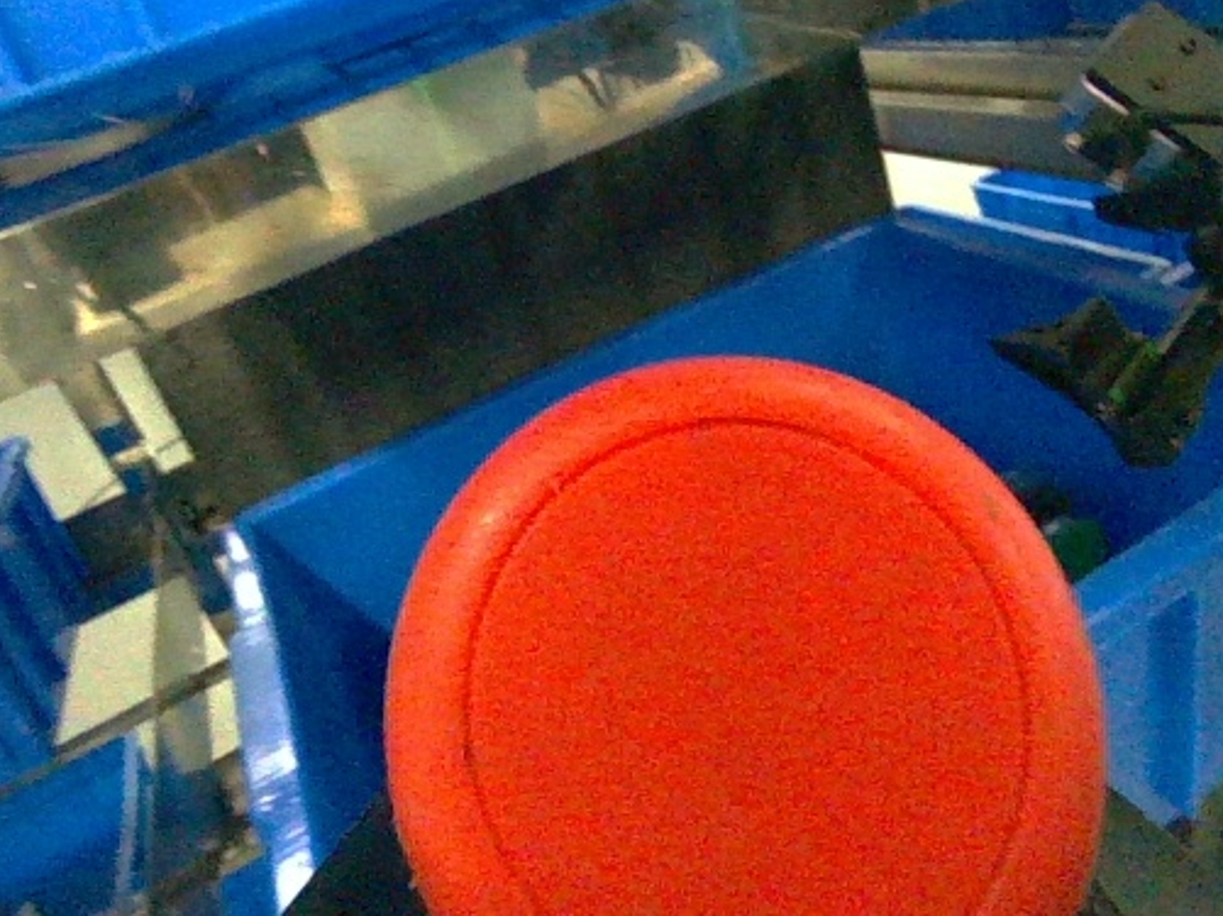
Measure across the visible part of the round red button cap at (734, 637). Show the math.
True size ≈ 4.8 cm
Edges: (396, 637), (1087, 637)
Size in the image = 1087 − 396 = 691 px
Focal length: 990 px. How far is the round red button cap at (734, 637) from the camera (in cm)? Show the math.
Depth = focal length × true size ÷ size in the image = 990 × 4.8 ÷ 691 = 6.9 cm
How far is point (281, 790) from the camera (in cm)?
36.3
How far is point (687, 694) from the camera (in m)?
0.07
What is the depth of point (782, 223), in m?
0.66
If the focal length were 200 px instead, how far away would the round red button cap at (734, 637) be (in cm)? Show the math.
Depth = focal length × true size ÷ size in the image = 200 × 4.8 ÷ 691 = 1.4 cm
